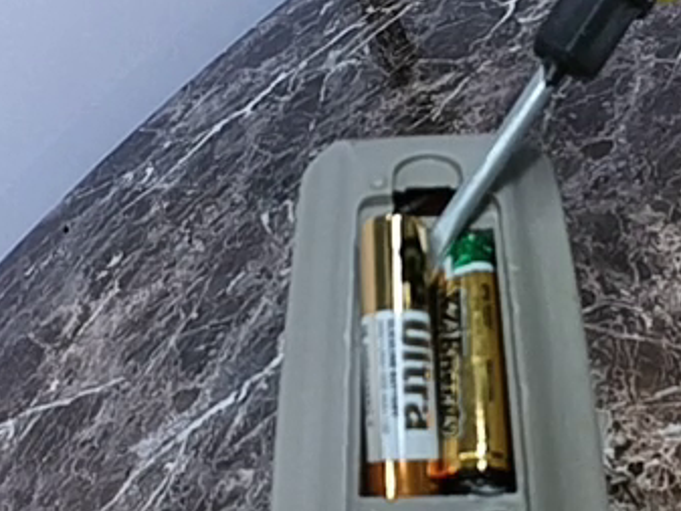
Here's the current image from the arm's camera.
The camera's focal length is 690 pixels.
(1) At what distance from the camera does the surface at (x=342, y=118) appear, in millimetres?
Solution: It's about 480 mm away.
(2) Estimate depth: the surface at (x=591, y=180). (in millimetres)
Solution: Its depth is about 326 mm.
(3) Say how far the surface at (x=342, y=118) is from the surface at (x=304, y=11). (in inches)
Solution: I get 10.5 in.
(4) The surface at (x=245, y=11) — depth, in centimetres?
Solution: Around 75.0 cm.
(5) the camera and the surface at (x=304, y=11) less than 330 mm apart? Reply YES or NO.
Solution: NO
